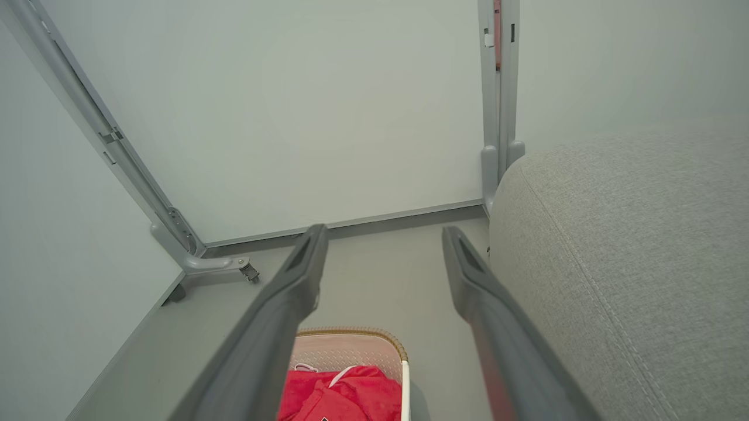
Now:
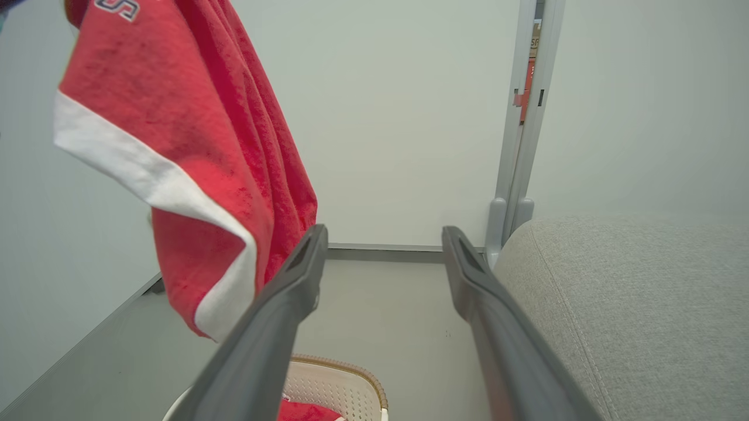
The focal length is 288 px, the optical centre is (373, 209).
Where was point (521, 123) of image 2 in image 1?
[497, 67]
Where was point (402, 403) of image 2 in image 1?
[421, 355]
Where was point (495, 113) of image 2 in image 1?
[469, 58]
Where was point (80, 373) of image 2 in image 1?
[119, 387]
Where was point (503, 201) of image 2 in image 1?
[493, 148]
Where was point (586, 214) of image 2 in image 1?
[572, 141]
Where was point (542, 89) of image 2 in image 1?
[512, 23]
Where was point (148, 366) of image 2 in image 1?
[182, 368]
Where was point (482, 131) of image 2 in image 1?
[459, 80]
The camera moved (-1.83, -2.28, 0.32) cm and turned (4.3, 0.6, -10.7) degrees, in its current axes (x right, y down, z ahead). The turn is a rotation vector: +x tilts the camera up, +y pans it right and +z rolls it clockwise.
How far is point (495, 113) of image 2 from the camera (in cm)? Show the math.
In image 1: (469, 58)
Lens distortion: small
Corrected for the turn = (469, 58) rotated by (-4.3, -0.6, 10.7) degrees = (486, 104)
Parallax in x = 486 - 495 = -9 px, too small to triangulate
Depth: about 65.5 cm
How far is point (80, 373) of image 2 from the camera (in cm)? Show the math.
In image 1: (119, 387)
Lens distortion: too large to triangulate
Depth: about 63.0 cm
